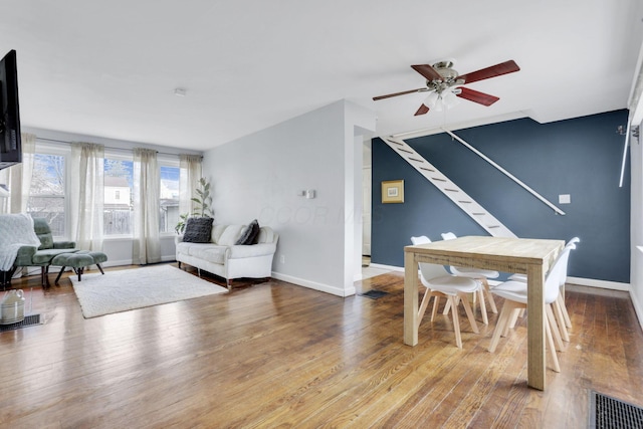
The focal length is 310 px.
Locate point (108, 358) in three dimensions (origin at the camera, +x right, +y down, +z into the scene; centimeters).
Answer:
(-151, 101, 218)

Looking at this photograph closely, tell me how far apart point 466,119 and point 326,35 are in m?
2.94

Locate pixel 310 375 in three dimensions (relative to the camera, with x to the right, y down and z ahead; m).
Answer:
(-0.07, 1.02, 1.95)

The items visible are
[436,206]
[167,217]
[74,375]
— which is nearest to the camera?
[74,375]

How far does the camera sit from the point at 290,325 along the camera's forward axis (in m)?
2.82

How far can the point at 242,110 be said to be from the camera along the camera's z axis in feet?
13.7

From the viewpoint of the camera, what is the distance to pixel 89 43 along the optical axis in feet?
8.26

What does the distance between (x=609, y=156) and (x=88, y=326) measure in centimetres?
620

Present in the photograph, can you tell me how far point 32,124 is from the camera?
15.8ft

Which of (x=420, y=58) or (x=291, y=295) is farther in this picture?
(x=291, y=295)

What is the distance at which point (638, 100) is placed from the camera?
2.53 metres

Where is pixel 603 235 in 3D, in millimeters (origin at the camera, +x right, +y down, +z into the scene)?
(3696, 277, 4047)

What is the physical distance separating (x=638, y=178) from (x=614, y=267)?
1392mm

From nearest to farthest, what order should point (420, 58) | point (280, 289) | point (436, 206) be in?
1. point (420, 58)
2. point (280, 289)
3. point (436, 206)

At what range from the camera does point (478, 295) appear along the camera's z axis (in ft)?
11.0

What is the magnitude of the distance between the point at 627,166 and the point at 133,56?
5.66m

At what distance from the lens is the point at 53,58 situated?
109 inches

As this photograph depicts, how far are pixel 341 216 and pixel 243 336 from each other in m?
1.83

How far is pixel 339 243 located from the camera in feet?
12.7

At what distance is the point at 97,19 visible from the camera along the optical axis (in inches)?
86.8

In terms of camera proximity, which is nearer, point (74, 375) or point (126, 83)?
point (74, 375)

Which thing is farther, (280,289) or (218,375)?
(280,289)

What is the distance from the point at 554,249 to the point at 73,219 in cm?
685
